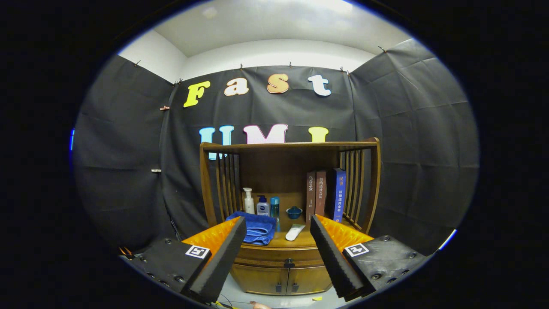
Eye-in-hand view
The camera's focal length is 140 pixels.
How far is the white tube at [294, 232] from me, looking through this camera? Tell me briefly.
Estimated at 464 millimeters.
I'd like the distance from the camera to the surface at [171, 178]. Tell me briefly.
1018 millimeters from the camera.
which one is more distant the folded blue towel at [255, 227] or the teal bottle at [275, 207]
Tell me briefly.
That's the teal bottle.
